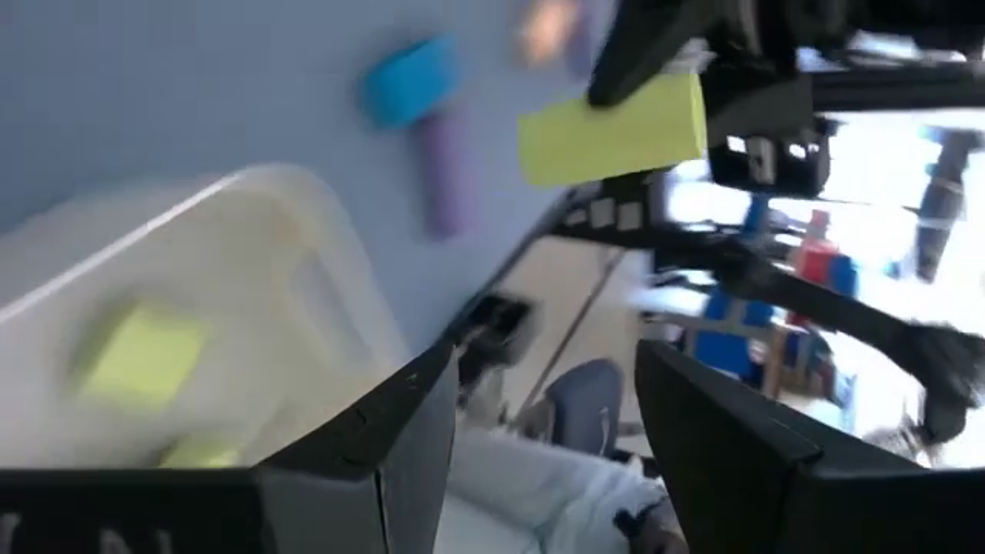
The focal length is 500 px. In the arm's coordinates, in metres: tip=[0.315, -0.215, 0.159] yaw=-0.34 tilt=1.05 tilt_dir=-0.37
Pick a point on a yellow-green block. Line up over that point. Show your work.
Yellow-green block: at (145, 359)
Where the gripper would land: (161, 256)
Error right in the image ~ -0.021 m
Error up in the image ~ -0.029 m
Image right, in the arm's axes = (cos(yaw), sin(yaw)) = (cos(-0.34), sin(-0.34)) = (0.943, -0.333)
Image up, in the arm's axes = (-sin(yaw), cos(yaw)) = (0.333, 0.943)
Move = error right * image right + error up * image up = -0.021 * (0.943, -0.333) + (-0.029) * (0.333, 0.943) = (-0.029, -0.020) m
Goal = tip + move = (0.315, -0.215) + (-0.029, -0.020) = (0.286, -0.235) m
Distance to move = sqrt((-0.029)**2 + (-0.020)**2) = 0.035 m
Lined up before moving (within 0.02 m)? 0.035 >= 0.02, so no
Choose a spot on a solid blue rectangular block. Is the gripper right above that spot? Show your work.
Solid blue rectangular block: at (411, 82)
Where the gripper would land: (161, 256)
Error right in the image ~ 0.133 m
Error up in the image ~ 0.060 m
Image right, in the arm's axes = (cos(yaw), sin(yaw)) = (cos(-0.34), sin(-0.34)) = (0.943, -0.333)
Image up, in the arm's axes = (-sin(yaw), cos(yaw)) = (0.333, 0.943)
Move = error right * image right + error up * image up = 0.133 * (0.943, -0.333) + 0.060 * (0.333, 0.943) = (0.145, 0.012) m
Goal = tip + move = (0.315, -0.215) + (0.145, 0.012) = (0.460, -0.203) m
Distance to move = sqrt(0.145**2 + 0.012**2) = 0.145 m
Lined up (within 0.02 m)? 0.145 >= 0.02, so no
